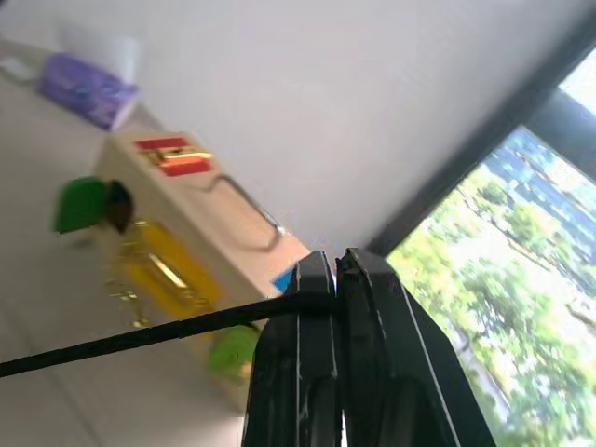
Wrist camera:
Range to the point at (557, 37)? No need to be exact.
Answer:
94 cm.
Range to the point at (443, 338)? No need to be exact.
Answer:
7 cm.
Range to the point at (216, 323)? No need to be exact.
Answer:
8 cm.
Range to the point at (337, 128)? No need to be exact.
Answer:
89 cm.
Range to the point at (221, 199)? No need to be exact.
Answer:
40 cm.
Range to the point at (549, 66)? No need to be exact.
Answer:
101 cm.
